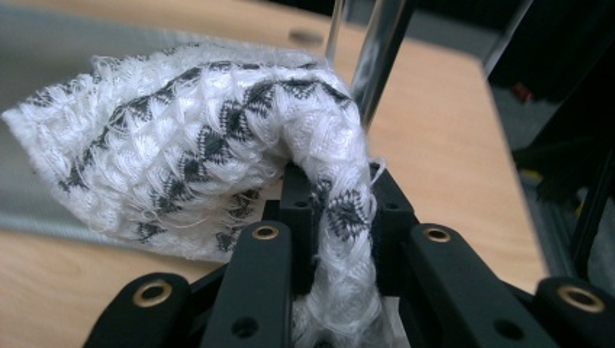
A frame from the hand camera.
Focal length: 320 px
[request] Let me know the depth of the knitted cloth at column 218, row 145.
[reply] Depth: 9.6 cm.
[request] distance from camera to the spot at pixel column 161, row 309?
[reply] Around 5.4 cm.
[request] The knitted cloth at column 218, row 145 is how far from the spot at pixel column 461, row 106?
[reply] About 34.2 cm, straight-line.
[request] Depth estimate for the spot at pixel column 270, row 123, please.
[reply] 9.1 cm from the camera.
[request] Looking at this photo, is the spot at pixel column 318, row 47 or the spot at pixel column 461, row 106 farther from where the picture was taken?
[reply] The spot at pixel column 318, row 47 is deeper.
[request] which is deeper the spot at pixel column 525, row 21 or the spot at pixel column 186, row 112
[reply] The spot at pixel column 525, row 21, by depth.
